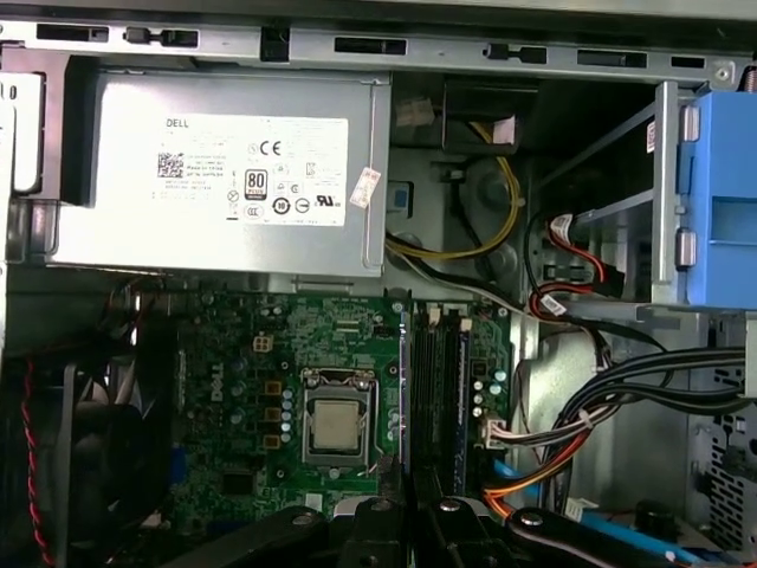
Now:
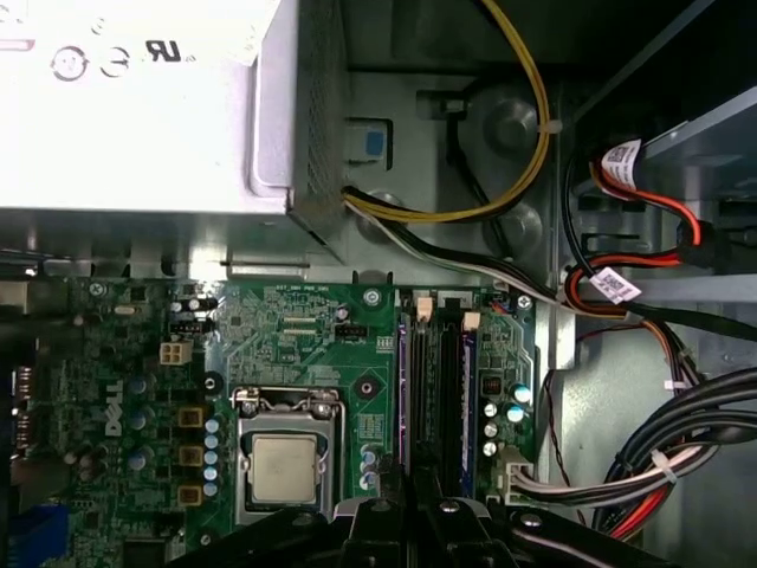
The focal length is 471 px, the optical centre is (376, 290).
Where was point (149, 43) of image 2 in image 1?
[318, 197]
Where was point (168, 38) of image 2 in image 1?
[327, 195]
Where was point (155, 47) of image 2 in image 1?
[321, 199]
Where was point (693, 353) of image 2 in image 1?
[610, 348]
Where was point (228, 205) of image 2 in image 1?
[354, 272]
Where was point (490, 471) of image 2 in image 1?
[477, 428]
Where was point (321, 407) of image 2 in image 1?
[361, 383]
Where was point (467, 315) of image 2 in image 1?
[463, 320]
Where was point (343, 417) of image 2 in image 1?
[377, 389]
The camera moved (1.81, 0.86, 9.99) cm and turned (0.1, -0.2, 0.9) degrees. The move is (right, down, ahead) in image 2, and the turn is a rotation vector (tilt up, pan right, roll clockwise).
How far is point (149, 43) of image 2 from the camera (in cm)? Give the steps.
Same point in image 1: (318, 197)
Lens distortion: small
Without the rotation = (318, 197) rotated by (-0.1, 0.2, -0.9) degrees = (318, 199)
Parallax in x = 318 - 149 = 169 px
Pixels from centre = 318 - 376 = -58 px
Depth = (focal length * move right - pixels from centre * move ahead) / parallax = (471 * 1.81 - (-58) * 9.99) / 169 = (852.51 - (-579.42)) / 169 = 1431.93 / 169 = 8.5 cm
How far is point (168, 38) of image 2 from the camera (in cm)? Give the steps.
Same point in image 1: (327, 195)
Lens distortion: small
Without the rotation = (327, 195) rotated by (-0.1, 0.2, -0.9) degrees = (327, 197)
Parallax in x = 327 - 168 = 159 px
Pixels from centre = 327 - 376 = -49 px
Depth = (focal length * move right - pixels from centre * move ahead) / parallax = (471 * 1.81 - (-49) * 9.99) / 159 = (852.51 - (-489.51)) / 159 = 1342.02 / 159 = 8.4 cm
